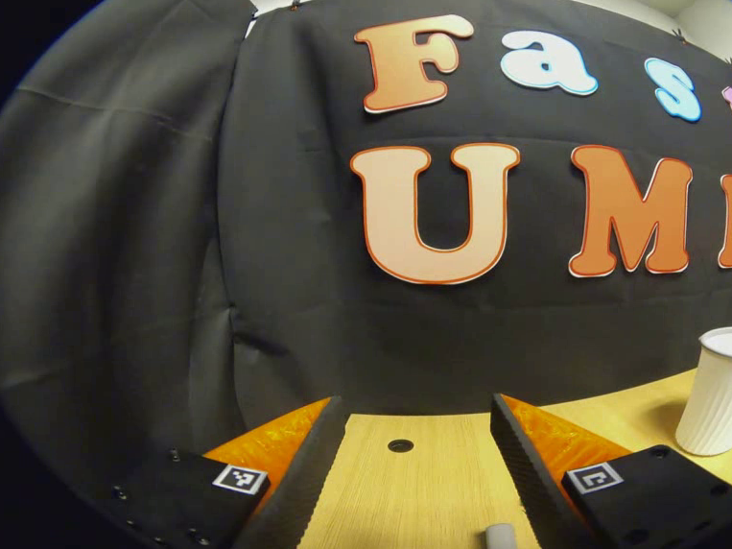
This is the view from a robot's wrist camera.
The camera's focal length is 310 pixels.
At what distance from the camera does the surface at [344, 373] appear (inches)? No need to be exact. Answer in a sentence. Along the camera's viewing axis, the surface at [344, 373] is 24 in out.
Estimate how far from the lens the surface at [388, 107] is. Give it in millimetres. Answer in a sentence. The distance from the camera to the surface at [388, 107] is 525 mm.
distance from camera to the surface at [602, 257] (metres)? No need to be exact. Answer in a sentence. Measured from the camera, the surface at [602, 257] is 0.46 m away.
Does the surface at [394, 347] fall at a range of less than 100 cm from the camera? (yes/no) yes
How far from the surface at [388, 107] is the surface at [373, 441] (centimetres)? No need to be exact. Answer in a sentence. The actual distance between the surface at [373, 441] and the surface at [388, 107] is close to 78 cm.
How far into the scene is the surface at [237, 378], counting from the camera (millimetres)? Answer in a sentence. Measured from the camera, the surface at [237, 378] is 523 mm away.
